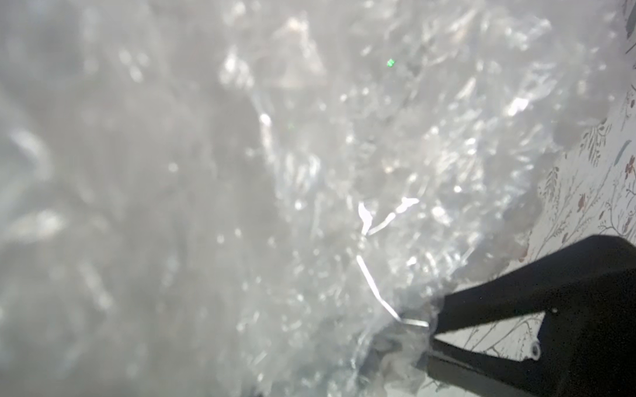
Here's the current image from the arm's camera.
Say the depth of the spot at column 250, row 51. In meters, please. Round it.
Around 0.06 meters.
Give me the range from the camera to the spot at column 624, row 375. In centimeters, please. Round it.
Estimated at 15 centimeters.
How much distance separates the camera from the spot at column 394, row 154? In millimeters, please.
About 92 millimeters.
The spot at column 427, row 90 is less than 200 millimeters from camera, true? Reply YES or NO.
YES
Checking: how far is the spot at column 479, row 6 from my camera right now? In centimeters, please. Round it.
10 centimeters or so.
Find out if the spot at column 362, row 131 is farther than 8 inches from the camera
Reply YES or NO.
NO
